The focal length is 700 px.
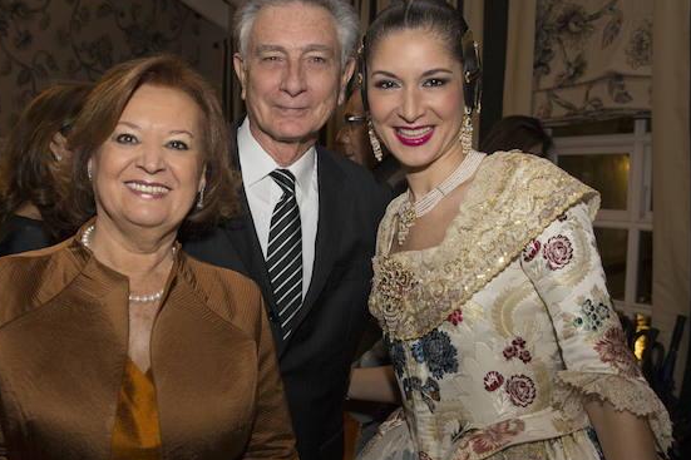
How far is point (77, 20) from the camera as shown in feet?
20.7

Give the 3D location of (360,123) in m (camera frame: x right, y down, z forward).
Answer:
(0.05, -0.40, 2.66)

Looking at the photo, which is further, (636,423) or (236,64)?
(236,64)

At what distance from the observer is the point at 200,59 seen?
7.32 meters

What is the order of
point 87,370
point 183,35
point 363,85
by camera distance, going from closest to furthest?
point 87,370 → point 363,85 → point 183,35

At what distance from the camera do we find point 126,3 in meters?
6.67

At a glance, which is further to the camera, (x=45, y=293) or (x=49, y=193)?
(x=49, y=193)

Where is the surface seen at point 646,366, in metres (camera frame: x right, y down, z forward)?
(1.22, 0.56, 3.00)

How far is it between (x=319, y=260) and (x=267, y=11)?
577 millimetres

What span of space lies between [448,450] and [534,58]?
10.3ft

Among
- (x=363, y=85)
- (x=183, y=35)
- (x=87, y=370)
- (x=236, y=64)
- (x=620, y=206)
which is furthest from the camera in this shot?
(x=183, y=35)

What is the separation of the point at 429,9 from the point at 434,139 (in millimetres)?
232

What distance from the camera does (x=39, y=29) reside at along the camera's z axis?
6035 millimetres

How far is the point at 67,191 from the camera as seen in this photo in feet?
4.21

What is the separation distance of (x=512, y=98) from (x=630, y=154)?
0.68 m

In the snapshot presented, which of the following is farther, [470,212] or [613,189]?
[613,189]

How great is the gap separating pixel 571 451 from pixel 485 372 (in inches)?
7.5

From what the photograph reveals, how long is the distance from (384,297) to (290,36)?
625mm

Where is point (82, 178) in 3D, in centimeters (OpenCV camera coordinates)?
(-49, -10, 127)

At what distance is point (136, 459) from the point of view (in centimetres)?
112

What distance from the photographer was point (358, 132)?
2.62 metres

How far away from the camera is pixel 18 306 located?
1085mm

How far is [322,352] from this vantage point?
60.6 inches
